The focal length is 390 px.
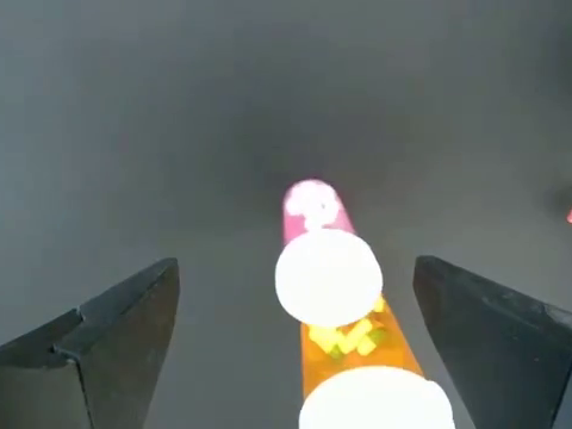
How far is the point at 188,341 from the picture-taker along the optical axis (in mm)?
187

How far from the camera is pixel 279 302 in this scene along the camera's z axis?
179 mm

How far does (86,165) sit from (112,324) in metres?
0.11

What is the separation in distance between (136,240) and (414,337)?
0.450 ft

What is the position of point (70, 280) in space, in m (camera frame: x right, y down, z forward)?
(-0.100, 0.031, 0.174)

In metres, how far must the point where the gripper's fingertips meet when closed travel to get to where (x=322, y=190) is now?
0.05

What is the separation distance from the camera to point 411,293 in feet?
0.58

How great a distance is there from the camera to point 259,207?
16.1 centimetres

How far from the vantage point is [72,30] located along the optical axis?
5.30 inches

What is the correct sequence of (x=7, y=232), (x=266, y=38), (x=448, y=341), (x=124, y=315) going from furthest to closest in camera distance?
(x=7, y=232)
(x=266, y=38)
(x=448, y=341)
(x=124, y=315)

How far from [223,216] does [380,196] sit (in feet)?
0.21

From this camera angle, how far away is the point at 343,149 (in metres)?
0.15

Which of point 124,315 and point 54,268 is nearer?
point 124,315

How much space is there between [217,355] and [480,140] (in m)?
0.15

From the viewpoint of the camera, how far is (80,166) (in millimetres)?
153

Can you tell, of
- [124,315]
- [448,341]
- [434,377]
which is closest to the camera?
[124,315]

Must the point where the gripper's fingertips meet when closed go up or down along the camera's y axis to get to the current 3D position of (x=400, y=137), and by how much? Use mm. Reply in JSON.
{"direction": "up", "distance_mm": 48}

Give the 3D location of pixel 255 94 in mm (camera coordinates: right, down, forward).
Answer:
(-12, -45, 144)

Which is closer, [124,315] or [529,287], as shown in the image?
[124,315]

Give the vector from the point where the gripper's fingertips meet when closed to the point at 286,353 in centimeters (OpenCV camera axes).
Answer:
(-0.6, 5.0, 8.1)

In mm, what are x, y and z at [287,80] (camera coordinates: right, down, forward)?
(0, -49, 142)

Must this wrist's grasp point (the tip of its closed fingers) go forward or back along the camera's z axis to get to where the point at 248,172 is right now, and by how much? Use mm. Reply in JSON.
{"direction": "forward", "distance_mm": 46}

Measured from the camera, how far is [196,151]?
0.15 meters

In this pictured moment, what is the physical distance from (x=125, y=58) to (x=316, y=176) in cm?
8.4

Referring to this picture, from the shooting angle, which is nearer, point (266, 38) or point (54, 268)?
point (266, 38)

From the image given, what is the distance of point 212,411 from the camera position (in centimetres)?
20.5

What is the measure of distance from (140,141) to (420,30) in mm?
111
